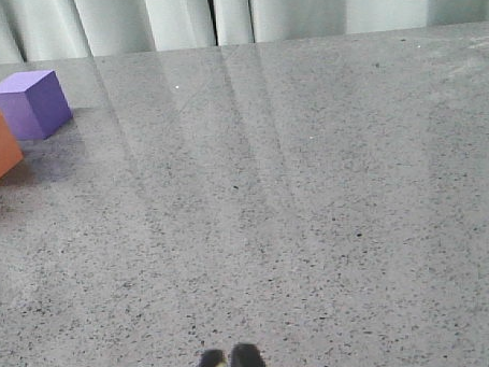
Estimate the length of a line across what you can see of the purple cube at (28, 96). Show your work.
Real span ≈ 8.7 cm
Edge pixels: (13, 74), (52, 133)
Span in pixels = √((52 − 13)² + (133 − 74)²) = 71 px
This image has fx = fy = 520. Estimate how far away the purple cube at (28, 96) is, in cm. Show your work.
Depth = focal length × real span / span in pixels = 520 × 8.7 / 71 = 63.7 cm
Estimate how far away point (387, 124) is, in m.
0.47
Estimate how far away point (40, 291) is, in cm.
39.4
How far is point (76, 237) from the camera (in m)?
0.44
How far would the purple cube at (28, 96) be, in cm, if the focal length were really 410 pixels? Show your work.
Depth = focal length × real span / span in pixels = 410 × 8.7 / 71 = 50.2 cm
